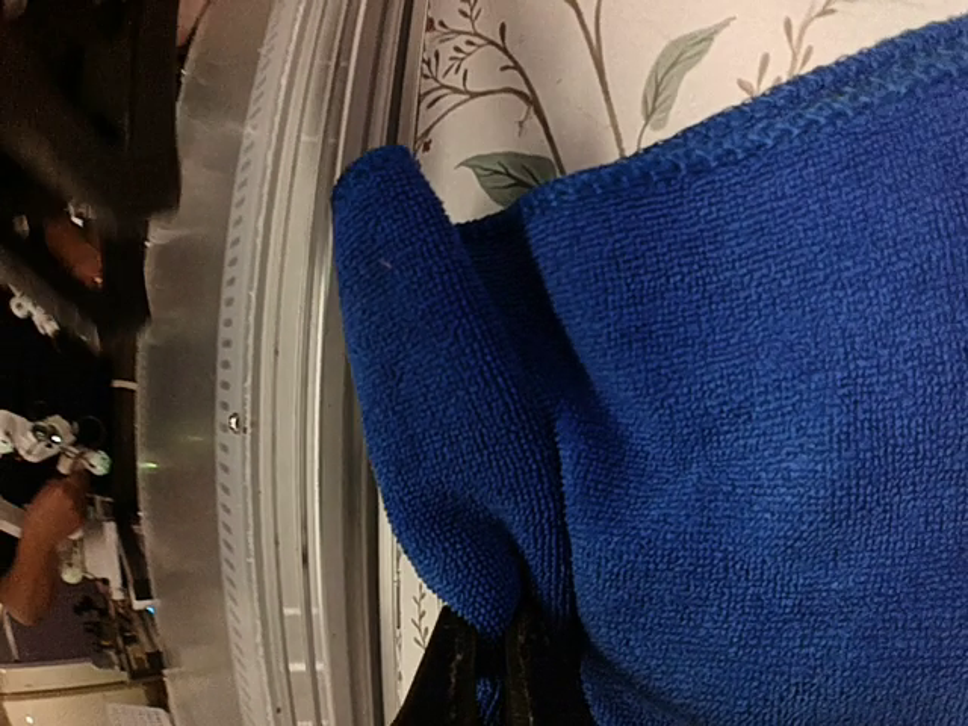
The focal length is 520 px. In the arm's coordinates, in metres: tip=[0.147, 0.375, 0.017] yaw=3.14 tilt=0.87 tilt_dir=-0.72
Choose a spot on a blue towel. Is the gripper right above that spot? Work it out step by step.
Blue towel: pixel (726, 377)
Going straight down, the gripper lands at: (520, 609)
Offset right in the picture ≈ 0.044 m
Offset up in the picture ≈ 0.047 m
Picture right, in the arm's axes = (cos(yaw), sin(yaw)) = (cos(3.14), sin(3.14)) = (-1.000, 0.002)
Picture up, in the arm's axes = (-sin(yaw), cos(yaw)) = (-0.002, -1.000)
Move = offset right * picture right + offset up * picture up = 0.044 * (-1.000, 0.002) + 0.047 * (-0.002, -1.000) = (-0.044, -0.047) m
Goal = tip + move = (0.147, 0.375) + (-0.044, -0.047) = (0.103, 0.328) m
Distance to move = sqrt((-0.044)^2 + (-0.047)^2) = 0.064 m
Lined up (within 0.02 m)? 0.064 >= 0.02, so no
